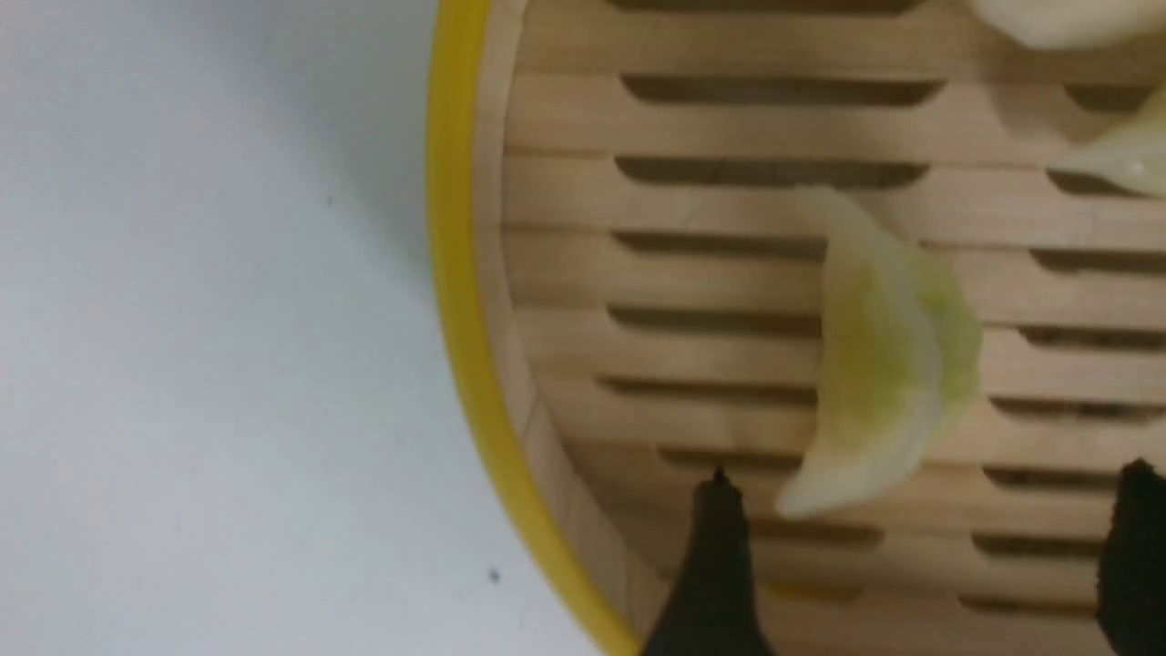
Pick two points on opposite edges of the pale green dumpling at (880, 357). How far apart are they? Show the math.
Physical size ≈ 2.8 cm
Opposite edges: (821, 353), (978, 365)
Size in pixels = √((978 − 821)² + (365 − 353)²) = 157 px
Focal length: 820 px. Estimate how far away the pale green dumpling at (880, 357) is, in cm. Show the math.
Depth = focal length × physical size ÷ size in pixels = 820 × 2.8 ÷ 157 = 14.6 cm
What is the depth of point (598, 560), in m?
0.138
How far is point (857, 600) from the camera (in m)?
0.161
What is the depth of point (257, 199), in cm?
17.9
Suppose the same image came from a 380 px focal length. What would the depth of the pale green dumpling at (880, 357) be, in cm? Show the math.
Depth = focal length × physical size ÷ size in pixels = 380 × 2.8 ÷ 157 = 6.8 cm
